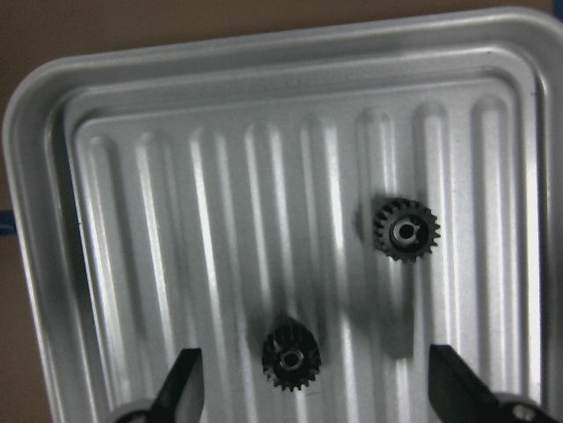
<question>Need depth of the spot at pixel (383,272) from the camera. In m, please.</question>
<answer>The spot at pixel (383,272) sits about 0.153 m away.</answer>
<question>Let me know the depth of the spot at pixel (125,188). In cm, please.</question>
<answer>About 15.6 cm.</answer>
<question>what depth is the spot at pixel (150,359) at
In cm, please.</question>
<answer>16.5 cm or so.</answer>
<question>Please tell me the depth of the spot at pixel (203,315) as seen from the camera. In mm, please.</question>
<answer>161 mm, roughly.</answer>
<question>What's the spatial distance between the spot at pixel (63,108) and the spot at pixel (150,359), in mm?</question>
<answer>Approximately 103 mm.</answer>
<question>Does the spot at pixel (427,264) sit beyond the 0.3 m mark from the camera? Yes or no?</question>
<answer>No</answer>
